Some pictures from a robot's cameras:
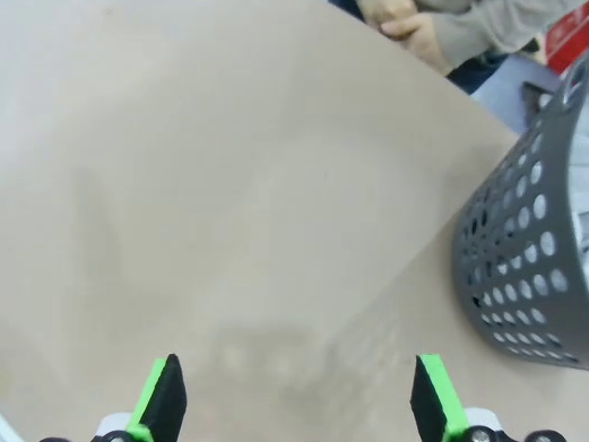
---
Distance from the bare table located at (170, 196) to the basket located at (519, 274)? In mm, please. 300mm
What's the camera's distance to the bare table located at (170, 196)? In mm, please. 371mm
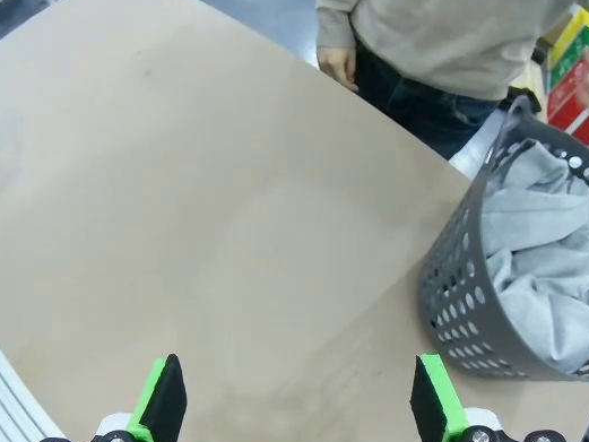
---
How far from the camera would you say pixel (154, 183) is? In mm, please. 496mm
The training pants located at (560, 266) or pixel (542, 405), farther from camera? Pixel (542, 405)
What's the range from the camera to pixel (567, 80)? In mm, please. 1758mm
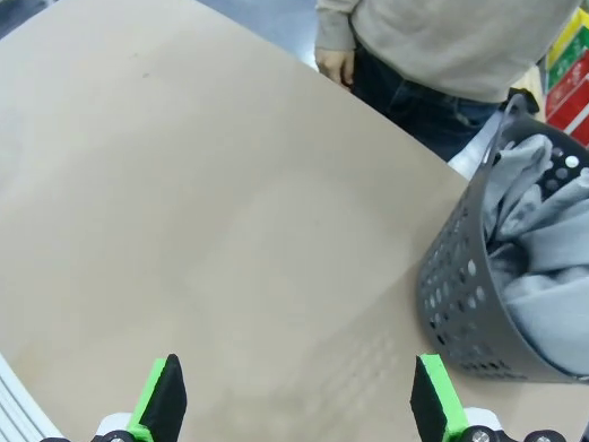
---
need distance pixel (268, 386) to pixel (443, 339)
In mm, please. 189mm
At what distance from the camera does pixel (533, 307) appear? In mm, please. 298mm
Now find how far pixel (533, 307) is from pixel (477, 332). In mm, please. 54mm
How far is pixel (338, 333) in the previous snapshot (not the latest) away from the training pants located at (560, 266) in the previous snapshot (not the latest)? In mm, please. 247mm
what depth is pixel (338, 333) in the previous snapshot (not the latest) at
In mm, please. 434mm
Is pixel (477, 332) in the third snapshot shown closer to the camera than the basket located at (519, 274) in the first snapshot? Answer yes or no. No
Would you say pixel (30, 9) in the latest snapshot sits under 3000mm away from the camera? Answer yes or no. Yes
